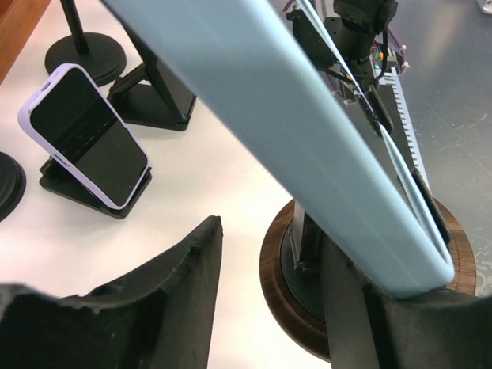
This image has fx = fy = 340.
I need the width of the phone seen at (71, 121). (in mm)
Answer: 75 millimetres
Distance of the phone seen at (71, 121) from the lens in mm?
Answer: 302 millimetres
